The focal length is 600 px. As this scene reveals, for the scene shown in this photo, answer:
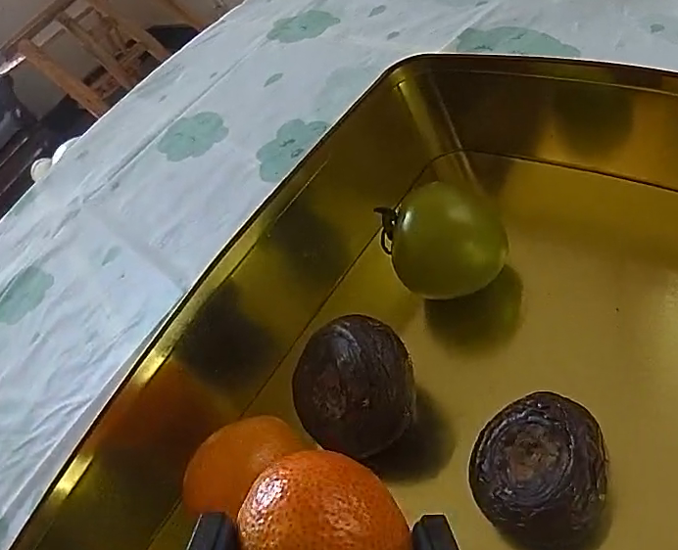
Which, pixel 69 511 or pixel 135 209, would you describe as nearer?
pixel 69 511

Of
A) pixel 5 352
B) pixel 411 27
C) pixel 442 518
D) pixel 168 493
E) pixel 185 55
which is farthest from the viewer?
pixel 185 55

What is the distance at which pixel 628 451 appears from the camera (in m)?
0.14

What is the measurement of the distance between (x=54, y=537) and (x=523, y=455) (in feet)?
0.44

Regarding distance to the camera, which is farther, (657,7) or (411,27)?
(411,27)

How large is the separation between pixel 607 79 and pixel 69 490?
20.4cm

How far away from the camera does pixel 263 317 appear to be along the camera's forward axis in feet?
0.65

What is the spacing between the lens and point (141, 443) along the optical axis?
172 millimetres

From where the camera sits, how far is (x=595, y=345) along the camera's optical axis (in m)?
0.17

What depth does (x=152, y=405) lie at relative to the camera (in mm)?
173

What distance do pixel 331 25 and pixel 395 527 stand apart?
0.36 metres

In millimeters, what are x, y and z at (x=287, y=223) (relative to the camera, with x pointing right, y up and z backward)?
(-17, 17, -196)

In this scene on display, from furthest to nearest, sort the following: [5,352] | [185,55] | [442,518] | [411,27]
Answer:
[185,55] → [411,27] → [5,352] → [442,518]

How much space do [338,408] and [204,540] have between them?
0.07m

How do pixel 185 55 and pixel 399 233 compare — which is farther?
pixel 185 55

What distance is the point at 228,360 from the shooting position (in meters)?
0.19

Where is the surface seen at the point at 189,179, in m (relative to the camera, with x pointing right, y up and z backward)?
(-0.084, 0.056, -0.335)

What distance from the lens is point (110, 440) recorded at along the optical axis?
16.3 centimetres

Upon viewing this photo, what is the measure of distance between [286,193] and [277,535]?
11.9 centimetres

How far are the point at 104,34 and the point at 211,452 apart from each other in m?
1.38

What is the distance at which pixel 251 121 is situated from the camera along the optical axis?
34.8 centimetres

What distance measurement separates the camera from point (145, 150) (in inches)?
15.55

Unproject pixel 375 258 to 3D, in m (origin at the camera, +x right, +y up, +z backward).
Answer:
(0.014, 0.006, -0.223)
